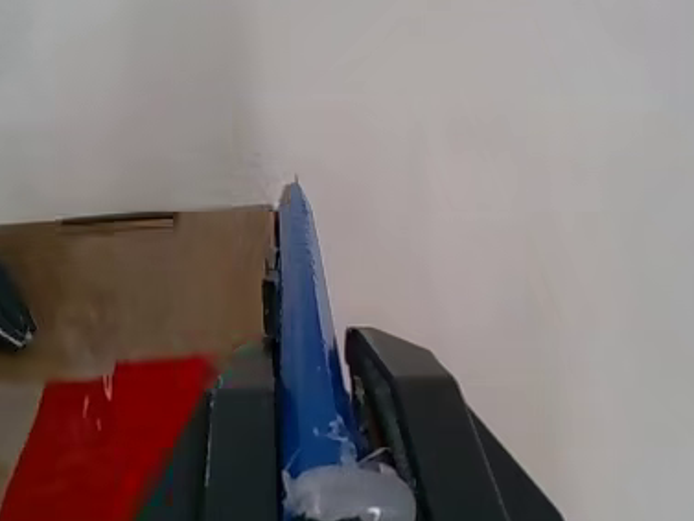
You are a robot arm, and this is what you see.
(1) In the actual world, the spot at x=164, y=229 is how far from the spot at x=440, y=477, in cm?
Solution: 13.3 cm
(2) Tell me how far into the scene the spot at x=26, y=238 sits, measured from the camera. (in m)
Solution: 0.182 m
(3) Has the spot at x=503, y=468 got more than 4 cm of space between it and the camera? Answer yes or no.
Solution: yes
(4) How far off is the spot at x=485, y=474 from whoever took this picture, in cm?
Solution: 6.7 cm
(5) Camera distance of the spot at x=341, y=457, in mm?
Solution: 66 mm
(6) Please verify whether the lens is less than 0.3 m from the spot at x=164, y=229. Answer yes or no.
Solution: yes
